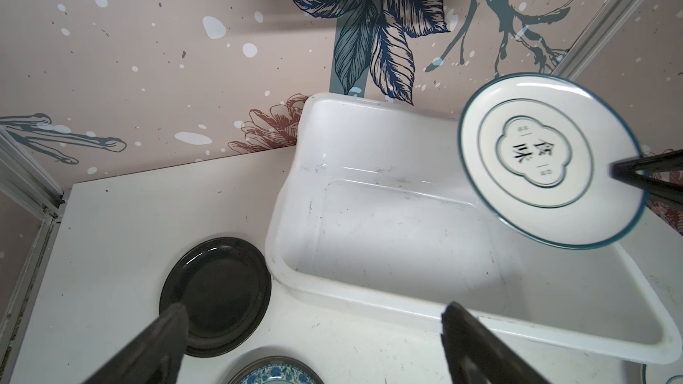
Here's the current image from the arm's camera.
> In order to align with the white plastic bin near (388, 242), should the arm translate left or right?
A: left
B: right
B: right
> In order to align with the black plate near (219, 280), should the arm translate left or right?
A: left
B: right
A: left
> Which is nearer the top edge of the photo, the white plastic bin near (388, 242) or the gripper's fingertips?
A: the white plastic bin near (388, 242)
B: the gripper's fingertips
A: the white plastic bin near (388, 242)
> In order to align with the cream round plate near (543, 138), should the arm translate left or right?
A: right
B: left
A: right
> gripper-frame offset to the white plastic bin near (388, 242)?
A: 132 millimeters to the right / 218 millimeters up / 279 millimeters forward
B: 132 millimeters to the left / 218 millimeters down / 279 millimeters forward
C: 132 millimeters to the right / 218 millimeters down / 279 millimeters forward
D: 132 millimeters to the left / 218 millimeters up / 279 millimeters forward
C: 132 millimeters to the right / 218 millimeters down / 279 millimeters forward
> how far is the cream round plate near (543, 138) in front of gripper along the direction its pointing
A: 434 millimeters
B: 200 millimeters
B: 200 millimeters
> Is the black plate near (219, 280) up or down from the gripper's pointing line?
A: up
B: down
B: down
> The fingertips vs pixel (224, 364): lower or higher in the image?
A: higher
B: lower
A: higher
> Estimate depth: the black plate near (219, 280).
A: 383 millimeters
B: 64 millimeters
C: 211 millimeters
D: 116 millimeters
A: 383 millimeters
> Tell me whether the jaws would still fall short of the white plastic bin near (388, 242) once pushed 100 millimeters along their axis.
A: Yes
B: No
A: Yes
